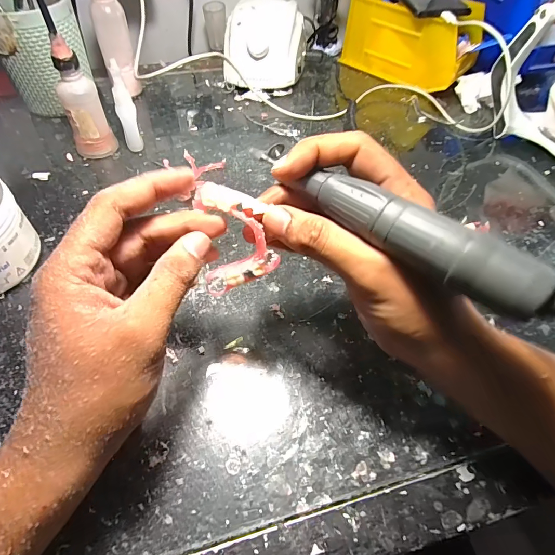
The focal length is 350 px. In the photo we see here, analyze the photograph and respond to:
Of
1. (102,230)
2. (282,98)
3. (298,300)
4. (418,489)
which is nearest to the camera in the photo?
(102,230)

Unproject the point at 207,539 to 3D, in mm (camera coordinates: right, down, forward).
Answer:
(-40, 148, 195)

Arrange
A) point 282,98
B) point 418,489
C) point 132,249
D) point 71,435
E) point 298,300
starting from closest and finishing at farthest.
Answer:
point 71,435 < point 132,249 < point 418,489 < point 298,300 < point 282,98

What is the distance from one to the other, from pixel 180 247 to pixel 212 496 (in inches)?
5.80

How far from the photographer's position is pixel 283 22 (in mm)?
465

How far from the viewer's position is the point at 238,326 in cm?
27.5

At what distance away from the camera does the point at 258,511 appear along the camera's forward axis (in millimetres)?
204

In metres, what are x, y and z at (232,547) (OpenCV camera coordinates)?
(-0.025, 0.152, 0.194)

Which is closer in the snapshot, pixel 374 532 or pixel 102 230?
pixel 102 230

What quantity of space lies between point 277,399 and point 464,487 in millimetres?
127

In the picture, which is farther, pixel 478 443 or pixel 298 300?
pixel 298 300

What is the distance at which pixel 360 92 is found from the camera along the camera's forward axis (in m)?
0.501

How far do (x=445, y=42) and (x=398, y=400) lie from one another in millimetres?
451

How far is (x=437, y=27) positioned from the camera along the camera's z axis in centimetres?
45.3

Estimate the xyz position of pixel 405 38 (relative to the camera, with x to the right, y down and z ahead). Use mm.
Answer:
(168, -314, 482)

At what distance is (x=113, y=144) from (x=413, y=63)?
16.02 inches

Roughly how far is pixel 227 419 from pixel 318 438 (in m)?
0.061

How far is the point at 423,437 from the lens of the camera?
236 mm

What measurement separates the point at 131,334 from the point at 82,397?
3.3 centimetres

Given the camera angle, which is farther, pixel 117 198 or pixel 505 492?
pixel 505 492

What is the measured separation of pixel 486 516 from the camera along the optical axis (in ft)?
0.696

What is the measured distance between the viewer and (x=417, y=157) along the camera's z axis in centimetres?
42.5

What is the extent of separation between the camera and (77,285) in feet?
0.520
